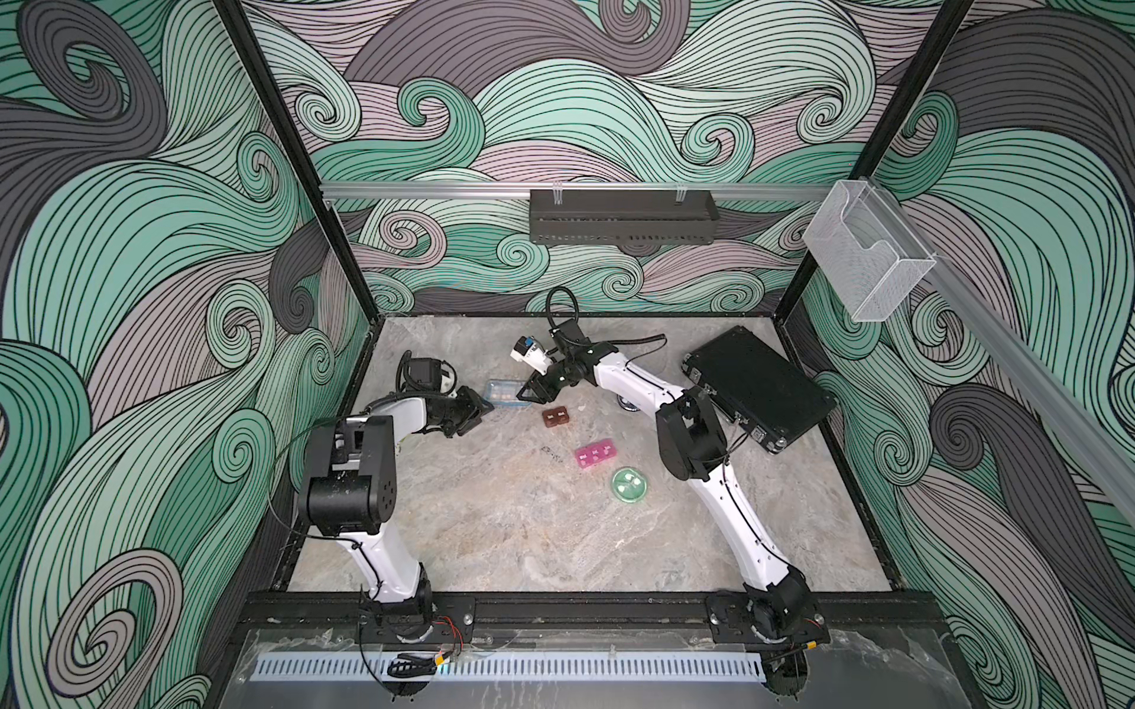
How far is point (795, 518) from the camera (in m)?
0.871
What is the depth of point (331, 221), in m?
1.017
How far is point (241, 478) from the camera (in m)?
0.770
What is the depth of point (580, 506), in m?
0.884
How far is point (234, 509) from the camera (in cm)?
75.3
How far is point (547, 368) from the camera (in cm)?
94.6
